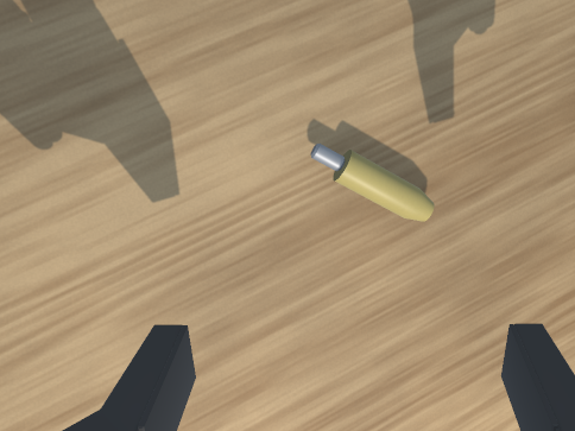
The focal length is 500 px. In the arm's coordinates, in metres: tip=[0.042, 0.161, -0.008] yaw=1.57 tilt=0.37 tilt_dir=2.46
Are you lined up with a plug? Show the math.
Plug: at (376, 183)
Going straight down, the gripper lands at: (314, 282)
Offset right in the picture ≈ 0.018 m
Offset up in the picture ≈ 0.037 m
Picture right, in the arm's axes = (cos(yaw), sin(yaw)) = (cos(1.57), sin(1.57)) = (0.001, 1.000)
Picture up, in the arm's axes = (-sin(yaw), cos(yaw)) = (-1.000, 0.001)
Move = offset right × picture right + offset up × picture up = 0.018 × (0.001, 1.000) + 0.037 × (-1.000, 0.001) = (-0.037, 0.018) m
Goal = tip + move = (0.042, 0.161) + (-0.037, 0.018) = (0.005, 0.179) m
Length of the move = √((-0.037)² + 0.018²) = 0.041 m
Lined up (within 0.02 m)? 0.041 ≥ 0.02, so no
